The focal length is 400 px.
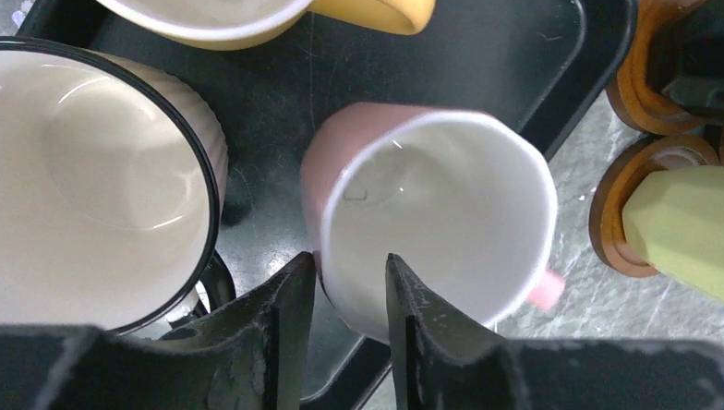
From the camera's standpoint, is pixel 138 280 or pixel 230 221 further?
pixel 230 221

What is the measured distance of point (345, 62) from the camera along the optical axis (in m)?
0.214

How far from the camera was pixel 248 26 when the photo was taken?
10.5cm

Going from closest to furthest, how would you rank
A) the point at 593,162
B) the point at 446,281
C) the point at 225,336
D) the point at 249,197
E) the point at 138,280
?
1. the point at 225,336
2. the point at 138,280
3. the point at 446,281
4. the point at 249,197
5. the point at 593,162

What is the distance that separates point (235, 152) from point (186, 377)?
0.180 meters

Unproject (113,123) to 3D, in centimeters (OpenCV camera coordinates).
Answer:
(-11.7, -3.8, 18.7)

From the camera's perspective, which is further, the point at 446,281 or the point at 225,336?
the point at 446,281

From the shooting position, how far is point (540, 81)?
24.4cm

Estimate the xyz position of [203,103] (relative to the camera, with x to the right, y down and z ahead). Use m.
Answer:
(-0.075, -0.048, 0.190)

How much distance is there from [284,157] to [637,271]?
0.277 m

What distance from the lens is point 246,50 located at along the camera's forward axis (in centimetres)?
20.0

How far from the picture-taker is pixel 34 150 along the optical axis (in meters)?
0.170

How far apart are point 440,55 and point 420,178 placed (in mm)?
75

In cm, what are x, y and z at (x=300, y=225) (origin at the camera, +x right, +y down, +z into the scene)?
(-3.6, 1.2, 23.3)

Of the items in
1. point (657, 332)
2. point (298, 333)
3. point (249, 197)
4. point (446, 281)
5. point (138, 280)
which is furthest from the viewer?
point (657, 332)

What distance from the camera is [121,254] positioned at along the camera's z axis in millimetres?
176

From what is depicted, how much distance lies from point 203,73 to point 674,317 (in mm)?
415

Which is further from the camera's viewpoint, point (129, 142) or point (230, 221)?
point (230, 221)

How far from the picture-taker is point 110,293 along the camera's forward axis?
0.141 meters

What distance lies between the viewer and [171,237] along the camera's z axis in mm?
192

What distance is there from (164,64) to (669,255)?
303 millimetres

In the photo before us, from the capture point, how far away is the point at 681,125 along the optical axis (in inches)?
10.61

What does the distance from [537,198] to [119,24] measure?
19.6cm
